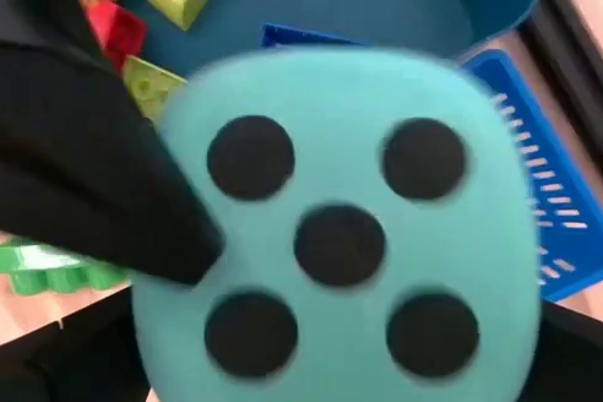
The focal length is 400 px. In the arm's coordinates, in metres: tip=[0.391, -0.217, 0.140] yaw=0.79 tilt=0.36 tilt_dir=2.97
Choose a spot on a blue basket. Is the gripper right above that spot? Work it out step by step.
Blue basket: at (584, 249)
Spot straight below the gripper: (324, 289)
Error right in the image ~ 0.110 m
Error up in the image ~ 0.002 m
Image right, in the arm's axes = (cos(yaw), sin(yaw)) = (cos(0.79), sin(0.79)) = (0.704, 0.710)
Image up, in the arm's axes = (-sin(yaw), cos(yaw)) = (-0.710, 0.704)
Move = error right * image right + error up * image up = 0.110 * (0.704, 0.710) + 0.002 * (-0.710, 0.704) = (0.076, 0.080) m
Target = tip + move = (0.391, -0.217) + (0.076, 0.080) = (0.467, -0.137) m
Distance to move = sqrt(0.076**2 + 0.080**2) = 0.110 m
Lined up (within 0.02 m)? 0.110 >= 0.02, so no
